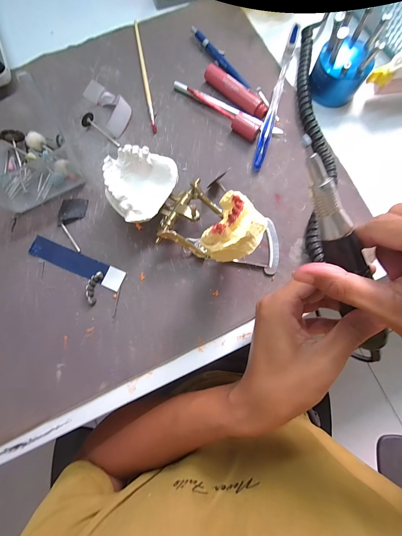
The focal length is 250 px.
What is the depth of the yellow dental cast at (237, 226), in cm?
19.4
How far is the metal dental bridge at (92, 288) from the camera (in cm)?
24.8
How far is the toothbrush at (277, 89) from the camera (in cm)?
28.6
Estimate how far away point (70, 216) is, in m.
0.26
